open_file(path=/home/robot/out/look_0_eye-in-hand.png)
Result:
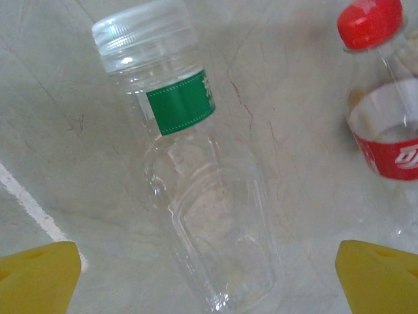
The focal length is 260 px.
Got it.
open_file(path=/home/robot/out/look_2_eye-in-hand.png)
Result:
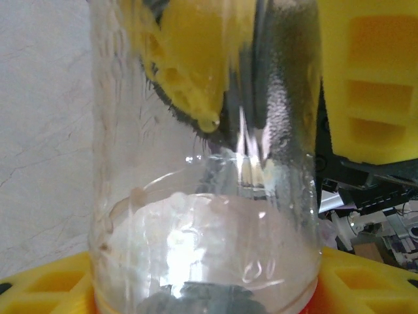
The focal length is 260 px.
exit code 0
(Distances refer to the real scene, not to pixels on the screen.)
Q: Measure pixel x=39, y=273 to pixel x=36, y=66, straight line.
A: 16.9 inches
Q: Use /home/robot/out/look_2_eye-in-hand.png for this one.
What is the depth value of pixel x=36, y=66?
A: 15.5 inches
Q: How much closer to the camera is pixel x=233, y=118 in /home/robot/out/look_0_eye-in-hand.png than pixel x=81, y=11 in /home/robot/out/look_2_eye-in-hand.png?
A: 14.7 inches
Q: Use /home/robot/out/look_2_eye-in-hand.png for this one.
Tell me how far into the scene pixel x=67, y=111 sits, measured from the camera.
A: 15.8 inches
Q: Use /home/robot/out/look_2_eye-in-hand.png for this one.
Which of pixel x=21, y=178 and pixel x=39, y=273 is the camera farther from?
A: pixel x=21, y=178
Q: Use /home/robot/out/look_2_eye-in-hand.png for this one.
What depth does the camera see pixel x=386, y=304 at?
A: 2.2 inches
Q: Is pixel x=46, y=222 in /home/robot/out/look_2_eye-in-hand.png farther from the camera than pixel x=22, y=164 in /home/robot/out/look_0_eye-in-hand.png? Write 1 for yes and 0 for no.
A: 1
